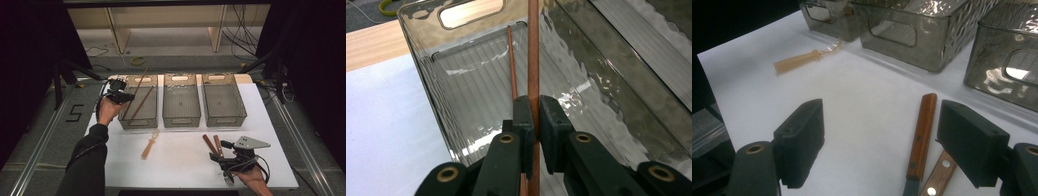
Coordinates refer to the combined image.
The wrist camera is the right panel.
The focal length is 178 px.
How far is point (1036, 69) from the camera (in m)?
0.209
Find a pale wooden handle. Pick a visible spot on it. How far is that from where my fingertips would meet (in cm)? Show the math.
Where the fingertips would meet: at (879, 108), depth ≈ 11.2 cm
Pale wooden handle: at (802, 60), depth ≈ 31.5 cm
Ahead = object depth − fingertip depth = 31.5 − 11.2 = 20.3 cm
Right of the fingertips ≈ -12.1 cm
Down from the fingertips ≈ -7.3 cm
Distance = √(ahead² + right² + down²) = √(20.3² + (-12.1)² + (-7.3)²) = 24.7 cm
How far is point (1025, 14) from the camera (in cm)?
29.5
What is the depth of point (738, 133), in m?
0.226
